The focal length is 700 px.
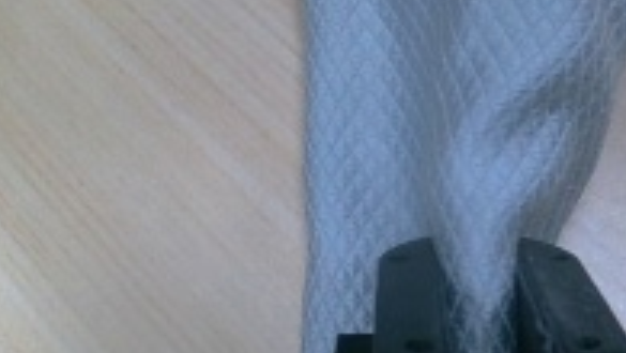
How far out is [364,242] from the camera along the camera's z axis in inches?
4.19

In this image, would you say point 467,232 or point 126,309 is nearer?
point 467,232

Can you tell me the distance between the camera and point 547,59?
0.092 meters

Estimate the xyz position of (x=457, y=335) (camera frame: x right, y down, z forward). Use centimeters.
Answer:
(1.9, 2.0, 8.7)

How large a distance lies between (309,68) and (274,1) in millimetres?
25

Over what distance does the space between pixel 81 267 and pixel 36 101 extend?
3.7 centimetres

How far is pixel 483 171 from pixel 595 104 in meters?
0.020

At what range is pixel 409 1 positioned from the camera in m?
0.113

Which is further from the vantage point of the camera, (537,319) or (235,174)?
(235,174)

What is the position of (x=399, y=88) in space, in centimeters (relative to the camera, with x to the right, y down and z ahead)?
(1.4, -1.4, 11.3)

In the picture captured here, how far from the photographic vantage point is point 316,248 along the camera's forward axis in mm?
117

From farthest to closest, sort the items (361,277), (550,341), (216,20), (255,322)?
(216,20), (255,322), (361,277), (550,341)

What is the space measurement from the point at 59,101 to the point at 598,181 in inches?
4.20

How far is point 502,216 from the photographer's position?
0.297ft

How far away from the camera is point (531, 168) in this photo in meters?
0.092

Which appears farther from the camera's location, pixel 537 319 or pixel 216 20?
pixel 216 20

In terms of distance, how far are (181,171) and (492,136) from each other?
0.067 metres

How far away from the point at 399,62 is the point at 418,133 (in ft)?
0.049

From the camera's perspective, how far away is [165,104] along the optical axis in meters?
0.145

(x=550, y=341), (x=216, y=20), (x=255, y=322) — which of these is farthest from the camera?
(x=216, y=20)

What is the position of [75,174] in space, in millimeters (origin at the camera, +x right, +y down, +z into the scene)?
(-45, 0, 143)

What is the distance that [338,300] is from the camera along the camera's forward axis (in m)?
0.107

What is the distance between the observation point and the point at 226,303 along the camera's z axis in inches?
5.06
